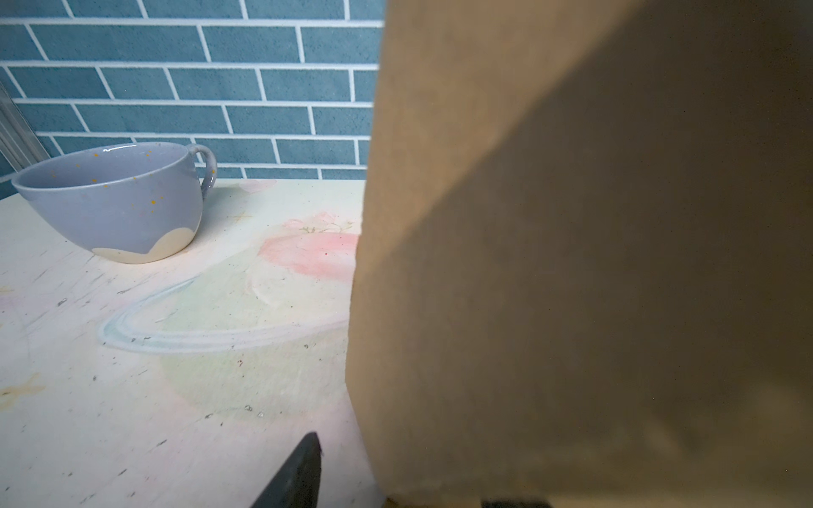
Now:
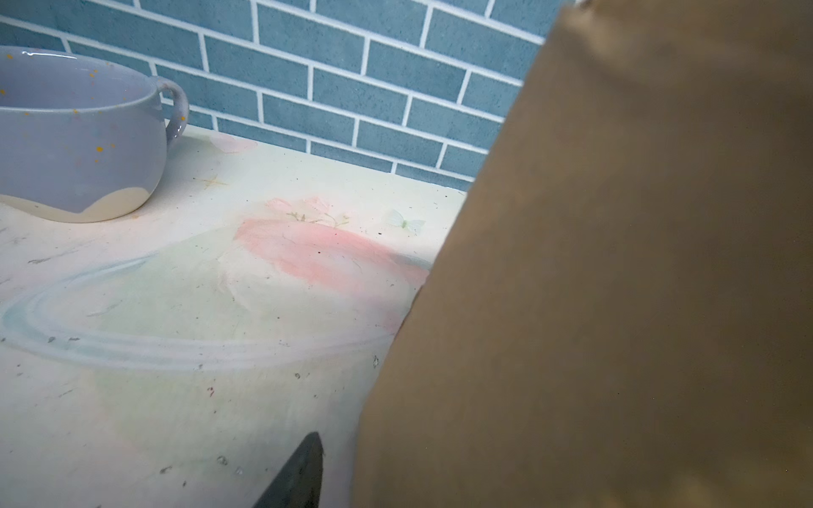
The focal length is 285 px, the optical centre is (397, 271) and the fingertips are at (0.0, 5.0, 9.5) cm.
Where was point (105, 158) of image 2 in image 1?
[157, 208]
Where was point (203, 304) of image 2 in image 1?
[234, 304]
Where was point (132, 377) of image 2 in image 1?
[185, 358]
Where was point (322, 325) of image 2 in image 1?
[327, 307]
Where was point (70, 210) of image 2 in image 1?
[140, 252]
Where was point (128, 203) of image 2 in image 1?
[179, 242]
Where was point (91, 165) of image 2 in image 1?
[149, 215]
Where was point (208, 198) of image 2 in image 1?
[238, 229]
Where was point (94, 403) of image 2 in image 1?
[161, 377]
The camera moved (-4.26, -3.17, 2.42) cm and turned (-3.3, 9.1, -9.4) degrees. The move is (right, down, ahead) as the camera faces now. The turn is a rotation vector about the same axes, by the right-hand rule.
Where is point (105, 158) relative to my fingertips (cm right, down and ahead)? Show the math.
In image 1: (157, 208)
Lens distortion: small
Without the rotation = (157, 208) rotated by (3.3, -9.1, 9.4) degrees = (79, 128)
Parallax in y = 128 - 158 = -30 px
Pixels from centre = 128 - 271 = -143 px
Depth = (focal length × move down - pixels from centre × move ahead) / parallax = (285 × (-3.17) - (-143) × 2.42) / (-30) = (-903.45 - (-346.06)) / (-30) = -557.39 / (-30) = 18.6 cm
Right of the camera ≈ -19.0 cm
Down from the camera ≈ -7.0 cm
Offset = (right, down, depth) - fingertips = (-19.0, -7.0, 18.6) - (0.0, 5.0, 9.5) = (-19.0, -12.0, 9.1) cm
Between the fingers? no
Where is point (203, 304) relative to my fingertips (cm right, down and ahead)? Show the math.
In image 1: (234, 304)
Lens distortion: small
Without the rotation = (234, 304) rotated by (3.3, -9.1, 9.4) degrees = (166, 256)
Parallax in y = 256 - 304 = -48 px
Pixels from centre = 256 - 271 = -15 px
Depth = (focal length × move down - pixels from centre × move ahead) / parallax = (285 × (-3.17) - (-15) × 2.42) / (-48) = (-903.45 - (-36.3)) / (-48) = -867.15 / (-48) = 18.1 cm
Right of the camera ≈ -12.3 cm
Down from the camera ≈ 1.9 cm
Offset = (right, down, depth) - fingertips = (-12.3, 1.9, 18.1) - (0.0, 5.0, 9.5) = (-12.3, -3.1, 8.6) cm
Between the fingers? no
